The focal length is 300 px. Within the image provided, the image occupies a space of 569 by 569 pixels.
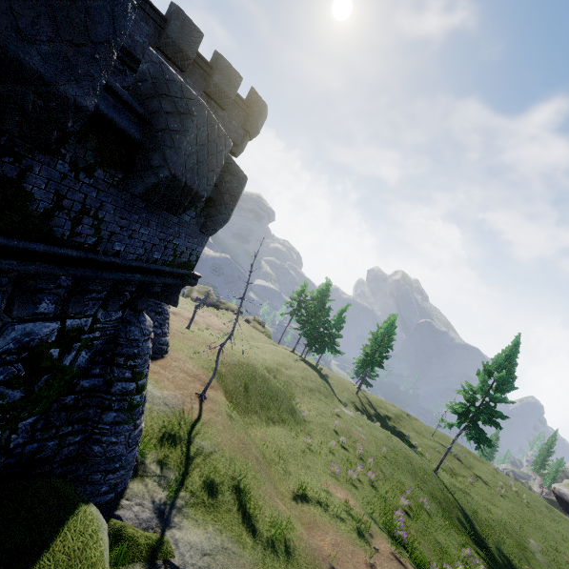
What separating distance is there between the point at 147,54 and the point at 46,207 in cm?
313

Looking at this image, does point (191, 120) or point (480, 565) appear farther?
point (480, 565)

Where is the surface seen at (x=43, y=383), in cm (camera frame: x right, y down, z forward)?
(-495, 204, 630)

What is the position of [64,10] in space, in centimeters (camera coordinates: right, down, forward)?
(-197, -244, 278)

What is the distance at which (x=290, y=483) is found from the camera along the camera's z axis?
47.8 feet

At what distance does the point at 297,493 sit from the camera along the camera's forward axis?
46.1ft

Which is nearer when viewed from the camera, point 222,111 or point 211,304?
point 222,111

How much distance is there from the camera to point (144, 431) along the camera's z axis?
11.1m

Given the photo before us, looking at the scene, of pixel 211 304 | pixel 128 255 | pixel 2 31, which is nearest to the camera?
pixel 2 31

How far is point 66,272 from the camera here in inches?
198

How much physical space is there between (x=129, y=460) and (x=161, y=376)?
23.3ft

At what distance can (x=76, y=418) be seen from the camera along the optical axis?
735cm

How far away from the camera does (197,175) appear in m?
5.69

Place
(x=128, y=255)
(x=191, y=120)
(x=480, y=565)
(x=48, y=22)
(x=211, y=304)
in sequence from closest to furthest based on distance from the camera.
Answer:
1. (x=48, y=22)
2. (x=191, y=120)
3. (x=128, y=255)
4. (x=480, y=565)
5. (x=211, y=304)

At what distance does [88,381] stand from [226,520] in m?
6.47

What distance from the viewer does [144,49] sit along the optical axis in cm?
1301

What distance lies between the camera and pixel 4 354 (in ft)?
17.1

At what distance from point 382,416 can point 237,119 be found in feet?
135

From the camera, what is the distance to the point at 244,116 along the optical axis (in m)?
17.1

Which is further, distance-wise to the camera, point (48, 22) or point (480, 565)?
point (480, 565)

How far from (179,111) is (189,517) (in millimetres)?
10828

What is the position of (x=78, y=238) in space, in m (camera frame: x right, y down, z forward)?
(-3.26, -0.72, 4.88)

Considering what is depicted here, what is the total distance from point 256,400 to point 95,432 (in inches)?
557
